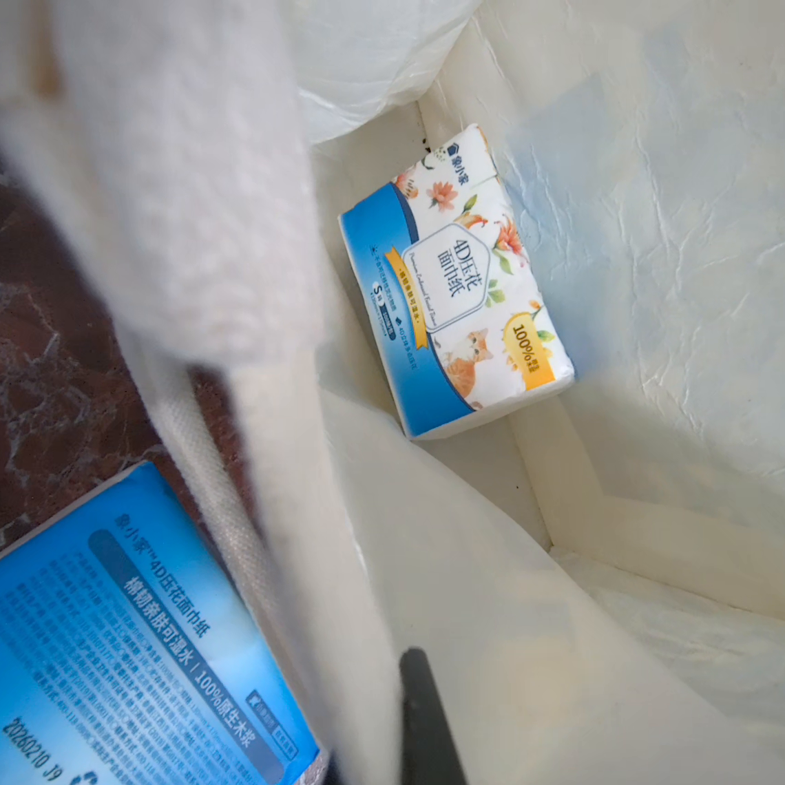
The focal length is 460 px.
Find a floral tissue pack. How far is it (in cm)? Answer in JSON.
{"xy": [472, 351], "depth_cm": 23.8}
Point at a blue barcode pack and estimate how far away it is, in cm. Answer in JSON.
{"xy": [86, 673], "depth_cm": 15.0}
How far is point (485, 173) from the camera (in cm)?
22.3
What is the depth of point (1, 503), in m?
0.198
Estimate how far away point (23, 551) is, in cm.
14.8
